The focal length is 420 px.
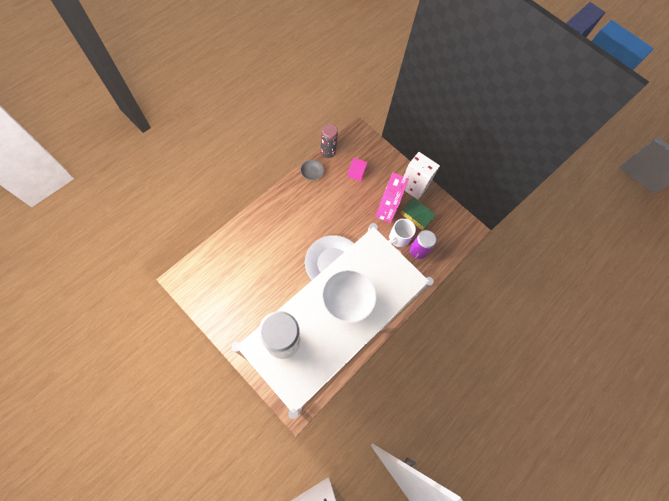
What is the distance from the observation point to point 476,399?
85.37 inches

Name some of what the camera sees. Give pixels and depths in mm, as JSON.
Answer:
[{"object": "can", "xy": [423, 244], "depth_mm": 1397}, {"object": "cube", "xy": [357, 169], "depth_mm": 1559}, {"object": "bowl", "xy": [312, 169], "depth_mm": 1604}, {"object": "mug", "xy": [403, 231], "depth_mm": 1538}]

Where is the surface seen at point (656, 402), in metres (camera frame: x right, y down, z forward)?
(1.714, 0.813, 2.220)

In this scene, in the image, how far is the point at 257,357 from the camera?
2.537ft

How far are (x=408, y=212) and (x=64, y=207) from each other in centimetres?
201.7

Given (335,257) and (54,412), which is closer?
(335,257)

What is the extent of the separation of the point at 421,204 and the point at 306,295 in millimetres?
858

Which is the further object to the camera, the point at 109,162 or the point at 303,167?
the point at 109,162

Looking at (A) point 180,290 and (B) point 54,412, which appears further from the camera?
(B) point 54,412

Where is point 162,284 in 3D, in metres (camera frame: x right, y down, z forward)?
(-0.585, 0.115, 1.418)

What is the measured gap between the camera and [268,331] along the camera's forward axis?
0.67 m

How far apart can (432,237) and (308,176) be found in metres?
0.53

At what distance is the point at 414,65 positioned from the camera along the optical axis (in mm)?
1630

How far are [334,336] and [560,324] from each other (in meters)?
2.01

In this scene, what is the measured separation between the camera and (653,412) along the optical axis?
2.20 meters

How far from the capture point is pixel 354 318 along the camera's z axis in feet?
2.61

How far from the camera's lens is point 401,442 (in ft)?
6.81

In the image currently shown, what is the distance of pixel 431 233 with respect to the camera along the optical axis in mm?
1413
